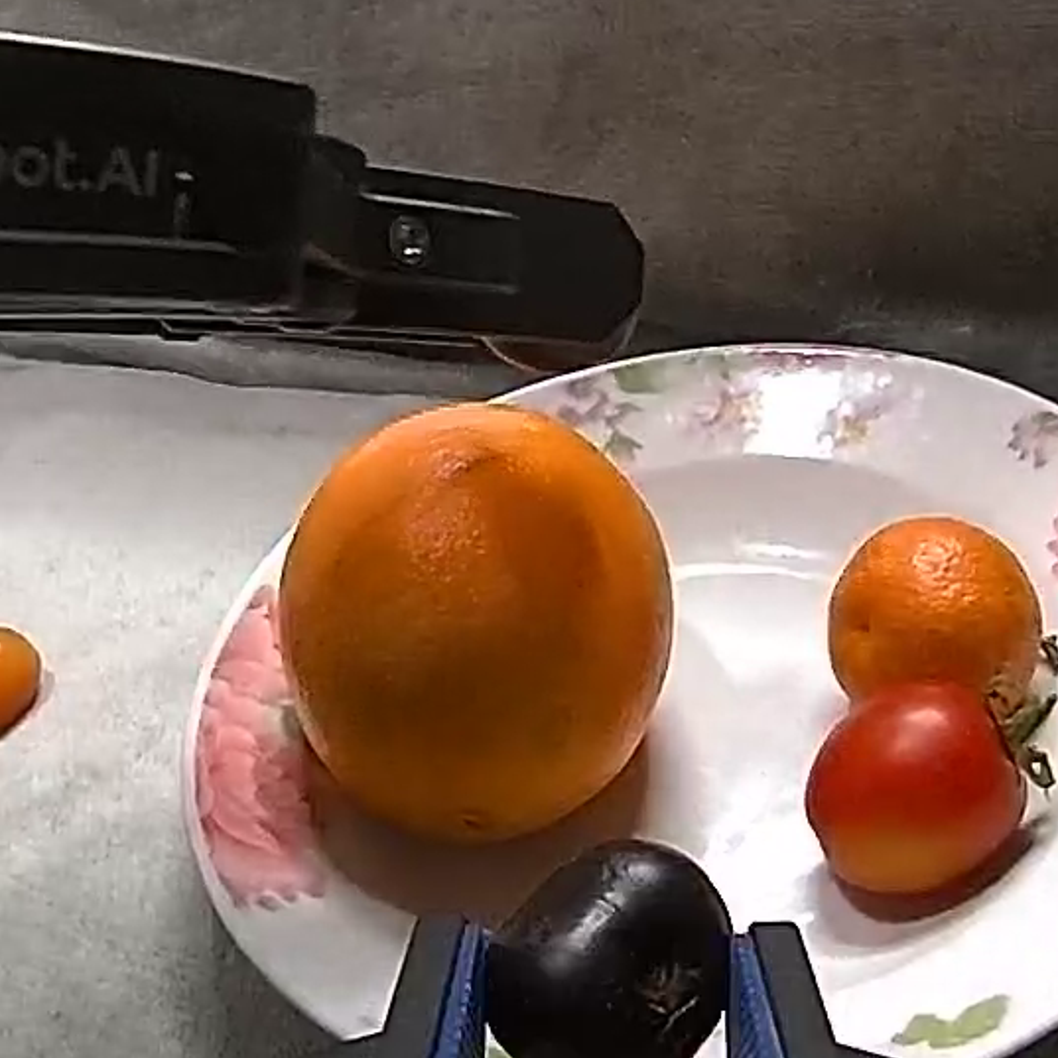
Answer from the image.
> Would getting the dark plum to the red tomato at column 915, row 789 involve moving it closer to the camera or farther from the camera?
farther
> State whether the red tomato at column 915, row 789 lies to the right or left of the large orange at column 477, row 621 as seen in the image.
right
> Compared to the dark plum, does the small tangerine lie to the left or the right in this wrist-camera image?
right
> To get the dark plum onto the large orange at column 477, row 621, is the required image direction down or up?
up
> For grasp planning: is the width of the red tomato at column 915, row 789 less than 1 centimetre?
no
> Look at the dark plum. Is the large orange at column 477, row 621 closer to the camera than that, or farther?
farther
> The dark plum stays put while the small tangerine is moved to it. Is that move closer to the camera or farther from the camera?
closer
